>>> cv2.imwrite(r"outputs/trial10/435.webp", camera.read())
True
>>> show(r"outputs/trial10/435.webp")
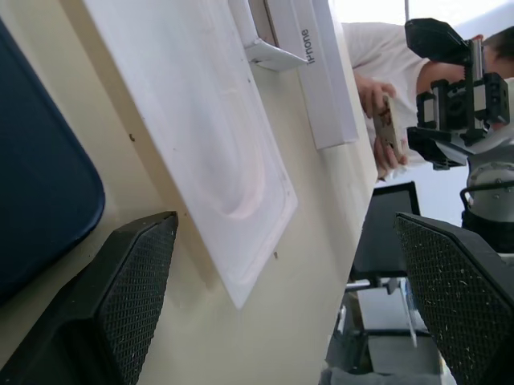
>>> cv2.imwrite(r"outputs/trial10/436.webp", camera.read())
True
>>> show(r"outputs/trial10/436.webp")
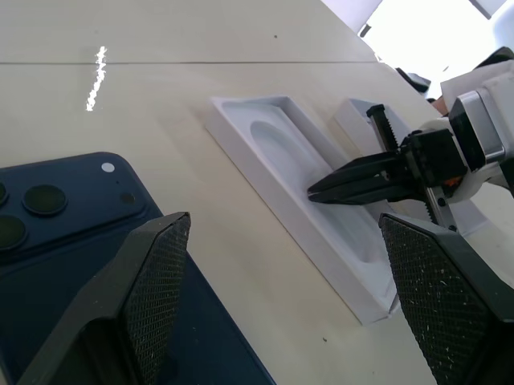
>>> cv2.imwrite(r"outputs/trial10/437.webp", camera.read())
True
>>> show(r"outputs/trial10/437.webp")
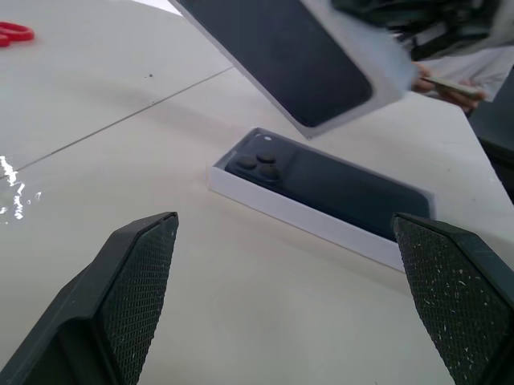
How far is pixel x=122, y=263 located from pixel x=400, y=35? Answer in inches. about 7.4 inches
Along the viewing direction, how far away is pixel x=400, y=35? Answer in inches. about 7.0 inches
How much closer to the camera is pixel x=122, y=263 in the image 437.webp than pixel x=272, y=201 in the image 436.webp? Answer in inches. 5.7 inches
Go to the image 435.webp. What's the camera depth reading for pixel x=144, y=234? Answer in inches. about 2.9 inches
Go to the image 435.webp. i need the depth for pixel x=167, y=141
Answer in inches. about 4.0 inches
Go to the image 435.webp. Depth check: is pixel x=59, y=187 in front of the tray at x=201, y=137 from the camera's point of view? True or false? true
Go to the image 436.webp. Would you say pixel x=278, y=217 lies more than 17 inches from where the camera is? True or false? false
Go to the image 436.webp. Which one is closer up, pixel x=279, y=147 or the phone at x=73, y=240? the phone at x=73, y=240
